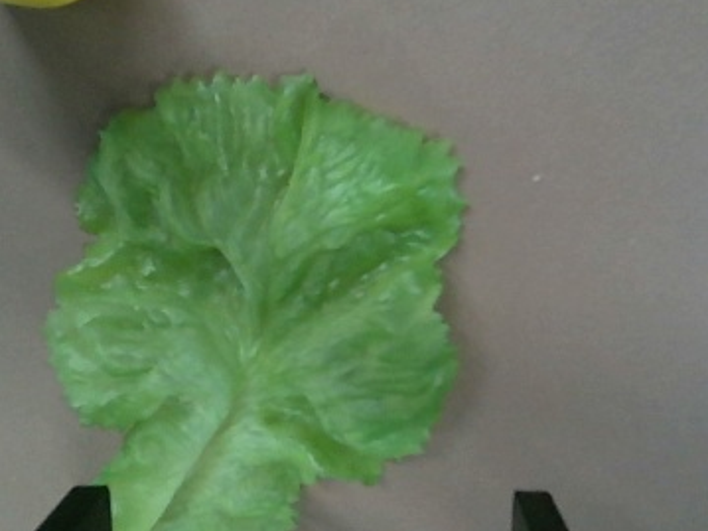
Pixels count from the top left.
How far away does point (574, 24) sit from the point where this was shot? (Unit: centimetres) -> About 19.3 centimetres.
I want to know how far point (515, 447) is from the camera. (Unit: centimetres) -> About 22.1 centimetres.
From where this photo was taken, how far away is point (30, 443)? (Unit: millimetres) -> About 251 millimetres.
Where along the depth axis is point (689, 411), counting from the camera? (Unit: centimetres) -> About 20.9 centimetres.
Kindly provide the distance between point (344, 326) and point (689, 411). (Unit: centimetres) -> About 9.8 centimetres.
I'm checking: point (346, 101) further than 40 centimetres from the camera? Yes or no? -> No.
